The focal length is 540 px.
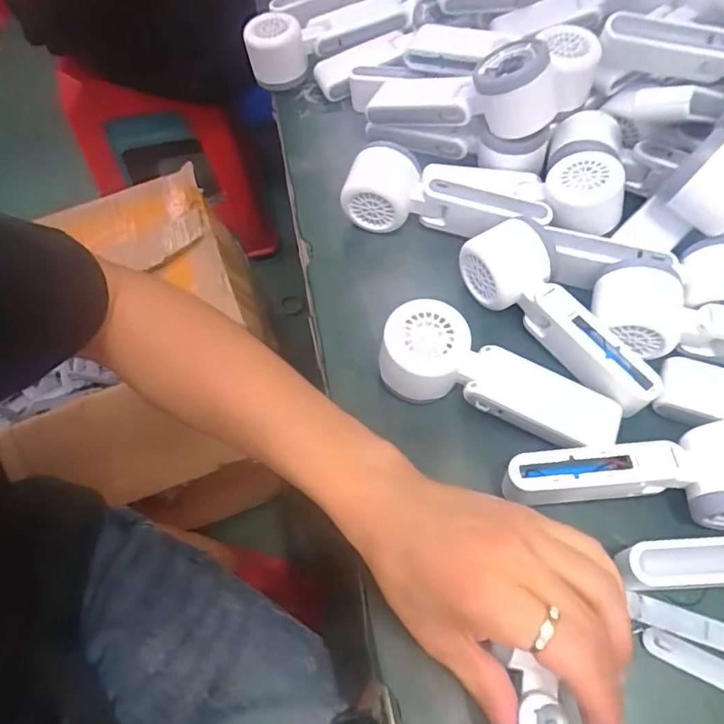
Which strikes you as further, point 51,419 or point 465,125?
point 51,419

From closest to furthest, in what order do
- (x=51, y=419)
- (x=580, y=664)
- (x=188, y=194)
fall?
(x=580, y=664)
(x=51, y=419)
(x=188, y=194)

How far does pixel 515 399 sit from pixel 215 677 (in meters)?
0.310

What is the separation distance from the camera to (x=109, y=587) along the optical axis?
426 mm

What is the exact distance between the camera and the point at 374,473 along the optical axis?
30.9 centimetres

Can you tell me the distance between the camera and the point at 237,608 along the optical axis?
461mm

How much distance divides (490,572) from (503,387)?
0.145 meters

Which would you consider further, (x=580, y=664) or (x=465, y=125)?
(x=465, y=125)

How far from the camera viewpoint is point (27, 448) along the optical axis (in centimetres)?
65.6

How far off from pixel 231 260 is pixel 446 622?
603 mm

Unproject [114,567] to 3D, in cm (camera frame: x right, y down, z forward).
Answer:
(-19.7, 16.3, 43.8)

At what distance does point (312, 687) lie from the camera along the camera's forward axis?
452 millimetres

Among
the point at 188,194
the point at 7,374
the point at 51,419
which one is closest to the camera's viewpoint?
the point at 7,374

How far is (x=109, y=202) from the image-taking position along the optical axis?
31.42 inches

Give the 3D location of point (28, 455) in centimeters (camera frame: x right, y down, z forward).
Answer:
(-39.9, 11.2, 65.8)

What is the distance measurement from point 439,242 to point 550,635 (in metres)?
0.314

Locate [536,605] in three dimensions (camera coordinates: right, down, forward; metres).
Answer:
(0.077, 0.107, 0.237)

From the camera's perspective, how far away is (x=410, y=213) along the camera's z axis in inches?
17.61

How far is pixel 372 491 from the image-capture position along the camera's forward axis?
30.2 cm

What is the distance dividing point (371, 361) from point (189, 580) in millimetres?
236

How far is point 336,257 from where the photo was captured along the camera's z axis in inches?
18.19

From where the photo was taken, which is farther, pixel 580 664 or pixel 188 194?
pixel 188 194

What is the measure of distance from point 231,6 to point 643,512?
79.9cm
